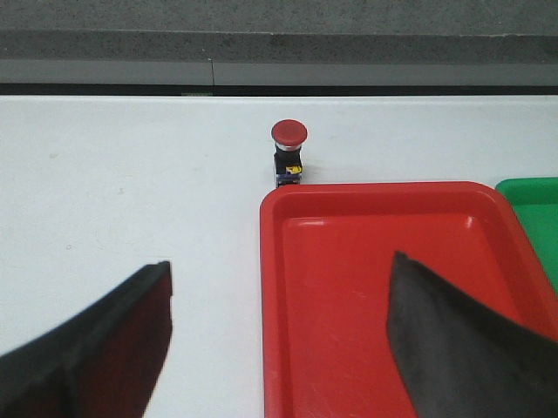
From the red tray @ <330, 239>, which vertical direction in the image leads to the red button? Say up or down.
Up.
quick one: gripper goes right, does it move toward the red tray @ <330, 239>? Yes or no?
Yes.
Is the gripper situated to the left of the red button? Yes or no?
Yes.
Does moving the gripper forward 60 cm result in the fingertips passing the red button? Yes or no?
Yes.
